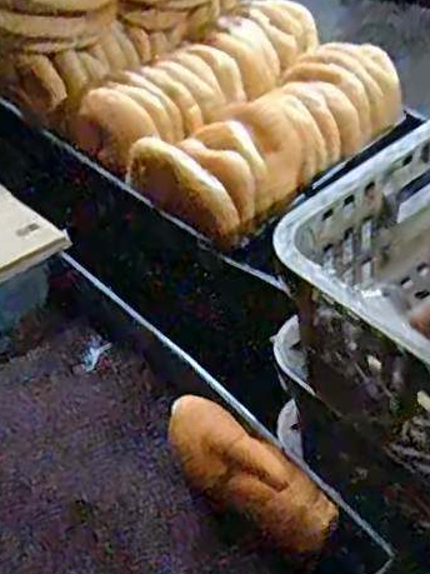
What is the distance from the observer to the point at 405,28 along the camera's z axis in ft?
5.68

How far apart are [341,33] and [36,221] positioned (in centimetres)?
127.2

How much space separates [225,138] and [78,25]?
266 mm

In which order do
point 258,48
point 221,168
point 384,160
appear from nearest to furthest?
point 384,160
point 221,168
point 258,48

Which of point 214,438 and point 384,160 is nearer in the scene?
point 214,438

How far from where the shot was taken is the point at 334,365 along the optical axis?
1.936ft

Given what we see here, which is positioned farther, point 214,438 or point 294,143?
point 294,143

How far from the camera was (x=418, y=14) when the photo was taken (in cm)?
170.3

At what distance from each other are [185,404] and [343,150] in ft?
1.68

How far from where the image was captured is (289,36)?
1.08m

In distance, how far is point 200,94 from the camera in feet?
3.19

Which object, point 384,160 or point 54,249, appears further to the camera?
point 54,249

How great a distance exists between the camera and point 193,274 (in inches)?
40.44

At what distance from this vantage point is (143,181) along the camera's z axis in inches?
35.26

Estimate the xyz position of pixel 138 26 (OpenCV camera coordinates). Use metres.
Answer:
(-0.106, -0.356, 1.075)

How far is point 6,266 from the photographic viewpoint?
0.72 meters

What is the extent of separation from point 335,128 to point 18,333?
19.28 inches

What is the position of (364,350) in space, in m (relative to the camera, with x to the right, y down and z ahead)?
(0.114, 0.049, 0.548)

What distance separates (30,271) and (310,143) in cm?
38.5

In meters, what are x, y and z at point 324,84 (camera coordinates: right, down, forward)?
(0.139, -0.252, 0.958)

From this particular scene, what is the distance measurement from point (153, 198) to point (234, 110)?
0.16 m

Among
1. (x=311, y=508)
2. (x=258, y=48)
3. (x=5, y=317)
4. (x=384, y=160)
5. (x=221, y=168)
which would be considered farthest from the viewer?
(x=258, y=48)

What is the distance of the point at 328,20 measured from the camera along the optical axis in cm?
182.1
